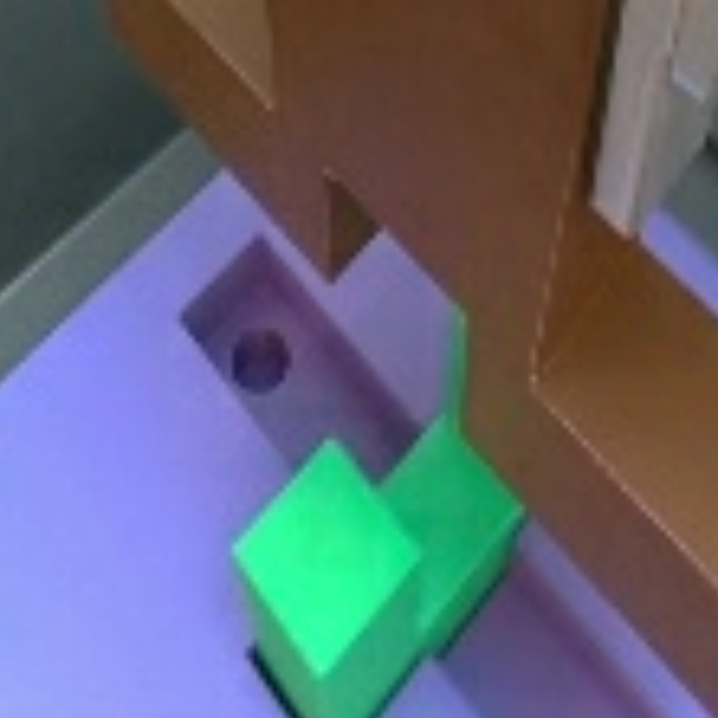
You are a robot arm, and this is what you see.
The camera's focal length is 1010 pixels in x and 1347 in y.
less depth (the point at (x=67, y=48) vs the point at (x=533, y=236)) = point at (x=533, y=236)
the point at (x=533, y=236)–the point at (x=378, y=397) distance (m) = 0.18
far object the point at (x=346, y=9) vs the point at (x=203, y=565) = point at (x=203, y=565)
